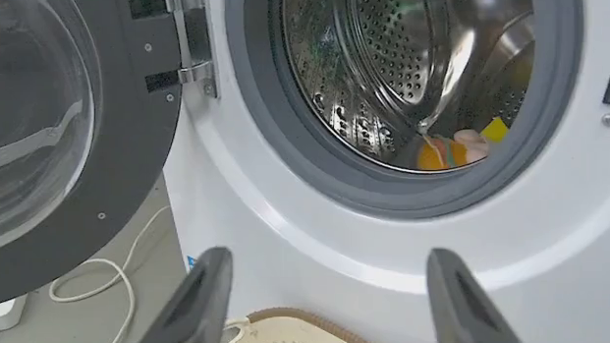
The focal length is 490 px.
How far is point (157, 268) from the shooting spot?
956mm

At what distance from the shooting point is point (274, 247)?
1.991ft

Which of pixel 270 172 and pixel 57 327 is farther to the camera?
pixel 57 327

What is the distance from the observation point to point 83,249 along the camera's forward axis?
54.1 centimetres

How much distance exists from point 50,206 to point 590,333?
0.49 m

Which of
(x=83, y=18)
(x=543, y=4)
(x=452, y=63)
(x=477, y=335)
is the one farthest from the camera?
(x=452, y=63)

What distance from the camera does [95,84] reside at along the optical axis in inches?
18.05

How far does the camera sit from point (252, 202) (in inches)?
23.82

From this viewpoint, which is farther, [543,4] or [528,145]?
[528,145]

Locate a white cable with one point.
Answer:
(131,306)

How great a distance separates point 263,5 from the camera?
52.8 centimetres

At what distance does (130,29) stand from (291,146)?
19.9cm

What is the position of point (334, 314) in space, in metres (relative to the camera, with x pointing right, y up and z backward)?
(0.037, -0.181, -0.592)

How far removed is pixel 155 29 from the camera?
0.51 m

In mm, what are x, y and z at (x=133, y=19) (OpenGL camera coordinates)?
(-168, 147, -494)

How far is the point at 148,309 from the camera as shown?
0.84 metres

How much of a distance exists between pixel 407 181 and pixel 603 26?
235 millimetres

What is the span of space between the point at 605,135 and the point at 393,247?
23.1 centimetres
